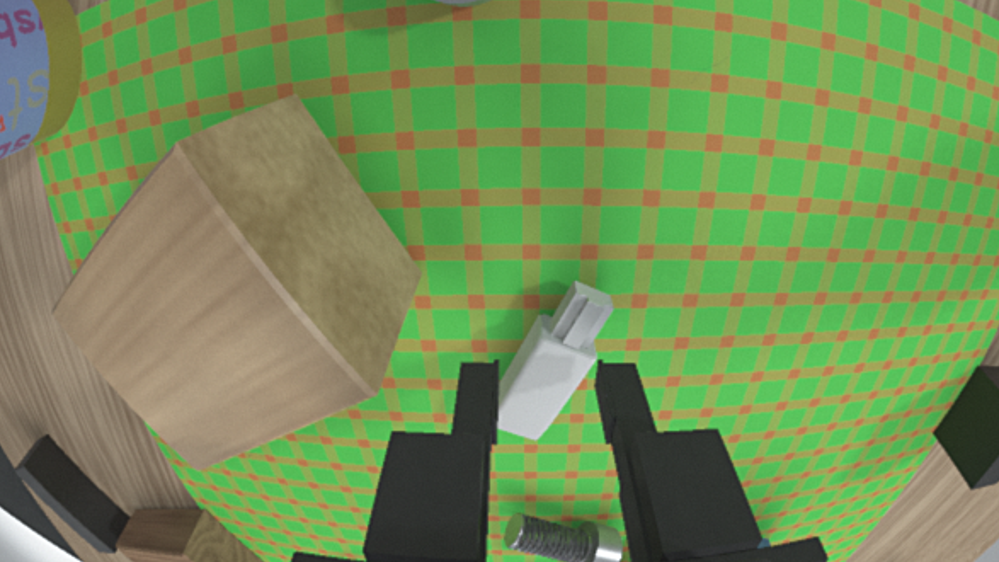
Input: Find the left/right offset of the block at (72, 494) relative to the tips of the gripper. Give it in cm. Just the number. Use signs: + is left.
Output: 29.2
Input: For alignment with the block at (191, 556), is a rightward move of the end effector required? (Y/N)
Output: N.
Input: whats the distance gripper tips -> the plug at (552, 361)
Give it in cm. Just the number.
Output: 1.0
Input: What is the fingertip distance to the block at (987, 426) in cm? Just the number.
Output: 21.1
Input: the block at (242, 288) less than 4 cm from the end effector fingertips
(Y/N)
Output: N.
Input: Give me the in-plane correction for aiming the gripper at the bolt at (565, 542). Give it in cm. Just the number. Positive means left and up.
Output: (-1.1, -9.6)
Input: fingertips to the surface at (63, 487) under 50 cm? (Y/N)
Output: Y.
